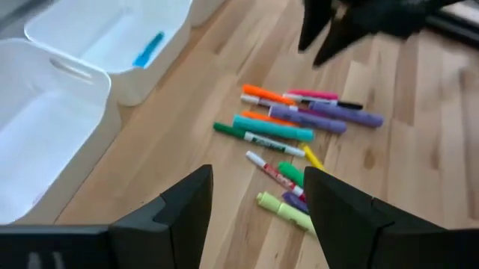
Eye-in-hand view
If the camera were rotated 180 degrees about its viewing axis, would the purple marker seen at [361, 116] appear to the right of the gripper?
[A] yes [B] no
B
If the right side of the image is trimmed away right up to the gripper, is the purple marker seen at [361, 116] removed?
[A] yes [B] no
A
